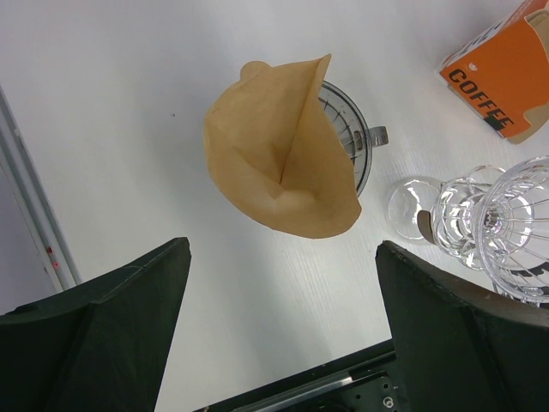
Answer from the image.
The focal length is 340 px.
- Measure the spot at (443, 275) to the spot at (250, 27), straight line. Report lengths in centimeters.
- 41.5 cm.
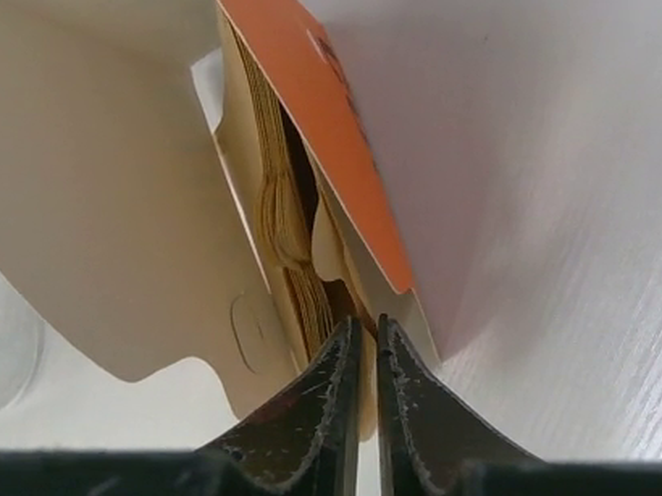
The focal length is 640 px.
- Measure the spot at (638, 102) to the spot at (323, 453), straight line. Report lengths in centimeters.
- 15.9 cm.
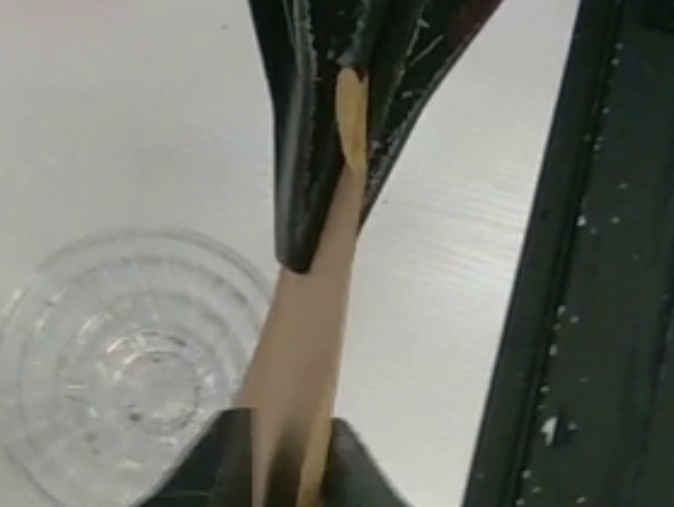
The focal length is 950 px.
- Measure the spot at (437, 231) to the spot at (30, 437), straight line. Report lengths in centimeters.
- 29.7 cm.
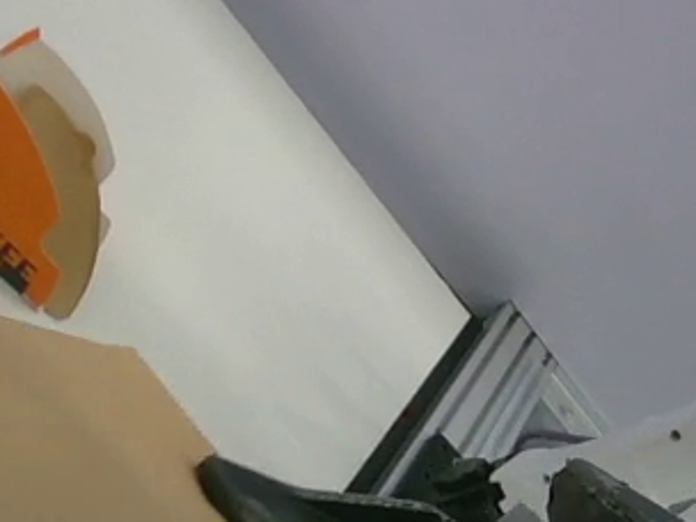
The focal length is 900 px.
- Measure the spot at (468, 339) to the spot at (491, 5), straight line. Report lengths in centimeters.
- 32.5 cm.
